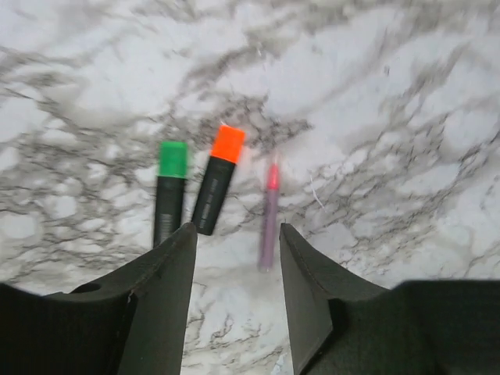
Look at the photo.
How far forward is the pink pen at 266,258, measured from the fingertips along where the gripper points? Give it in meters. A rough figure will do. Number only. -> 0.06
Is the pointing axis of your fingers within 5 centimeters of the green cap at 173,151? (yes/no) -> no
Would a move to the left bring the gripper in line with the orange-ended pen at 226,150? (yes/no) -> yes
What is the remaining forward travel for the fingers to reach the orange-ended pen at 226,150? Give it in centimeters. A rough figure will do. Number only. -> 13
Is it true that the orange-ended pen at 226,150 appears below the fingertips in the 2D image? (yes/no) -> no
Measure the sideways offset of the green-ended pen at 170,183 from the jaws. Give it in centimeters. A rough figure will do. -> 7 to the left
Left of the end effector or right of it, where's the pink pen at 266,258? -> right
